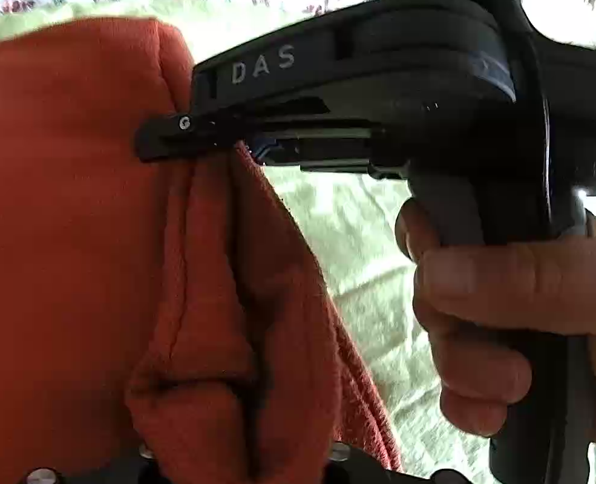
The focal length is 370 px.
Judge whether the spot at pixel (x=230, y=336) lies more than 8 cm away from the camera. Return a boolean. true
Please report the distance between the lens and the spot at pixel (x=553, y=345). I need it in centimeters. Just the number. 8.1
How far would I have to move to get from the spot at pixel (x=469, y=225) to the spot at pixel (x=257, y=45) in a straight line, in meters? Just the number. 0.070
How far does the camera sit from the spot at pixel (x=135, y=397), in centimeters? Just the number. 9.5
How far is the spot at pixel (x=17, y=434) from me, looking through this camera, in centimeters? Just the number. 8.2
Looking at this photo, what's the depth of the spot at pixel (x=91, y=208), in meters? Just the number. 0.130
